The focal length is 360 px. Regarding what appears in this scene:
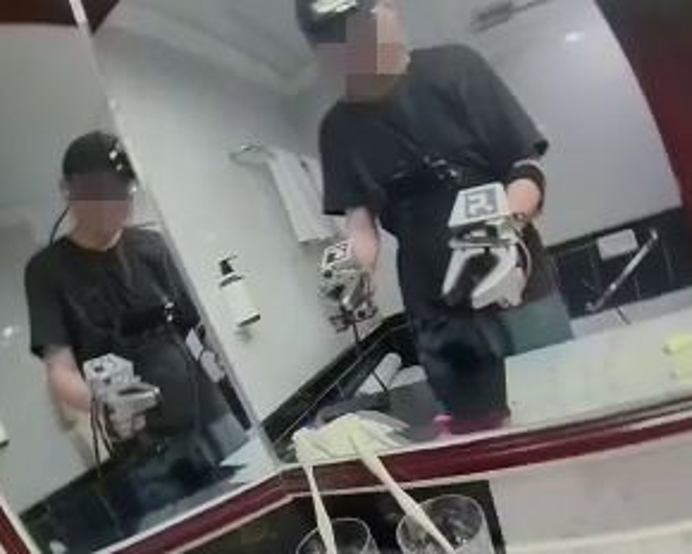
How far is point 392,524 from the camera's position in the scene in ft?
1.06

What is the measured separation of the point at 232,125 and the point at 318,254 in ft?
1.83

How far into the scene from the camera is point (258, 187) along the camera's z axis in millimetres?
1231

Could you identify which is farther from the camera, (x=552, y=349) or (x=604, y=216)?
(x=604, y=216)

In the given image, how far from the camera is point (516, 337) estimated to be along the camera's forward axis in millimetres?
860

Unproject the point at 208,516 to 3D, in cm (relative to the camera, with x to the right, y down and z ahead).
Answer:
(-16.3, 28.0, 34.2)

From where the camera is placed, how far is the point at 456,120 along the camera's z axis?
81.3 centimetres

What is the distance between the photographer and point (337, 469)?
1.133 feet

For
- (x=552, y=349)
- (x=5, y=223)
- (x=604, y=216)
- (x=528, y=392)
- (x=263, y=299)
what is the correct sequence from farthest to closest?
(x=604, y=216) > (x=5, y=223) > (x=263, y=299) > (x=552, y=349) > (x=528, y=392)

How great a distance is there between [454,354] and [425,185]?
413 mm

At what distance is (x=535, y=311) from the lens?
0.84 m

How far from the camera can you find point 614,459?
0.24 meters

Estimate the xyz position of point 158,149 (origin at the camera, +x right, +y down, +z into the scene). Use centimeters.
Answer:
(-46.1, -34.8, 87.1)

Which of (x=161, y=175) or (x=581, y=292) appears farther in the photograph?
(x=581, y=292)

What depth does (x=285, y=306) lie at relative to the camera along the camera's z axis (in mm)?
1071

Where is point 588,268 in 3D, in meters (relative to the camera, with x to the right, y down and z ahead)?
(1.505, -0.125, 2.125)

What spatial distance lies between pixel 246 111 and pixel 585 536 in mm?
1570

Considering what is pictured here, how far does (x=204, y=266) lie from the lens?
835mm

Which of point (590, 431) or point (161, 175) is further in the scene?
point (161, 175)

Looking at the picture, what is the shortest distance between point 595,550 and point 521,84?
2424mm

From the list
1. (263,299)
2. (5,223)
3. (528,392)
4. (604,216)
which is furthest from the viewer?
(604,216)

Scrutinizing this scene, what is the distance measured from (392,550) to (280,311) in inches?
30.93

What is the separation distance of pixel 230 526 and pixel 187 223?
710 mm
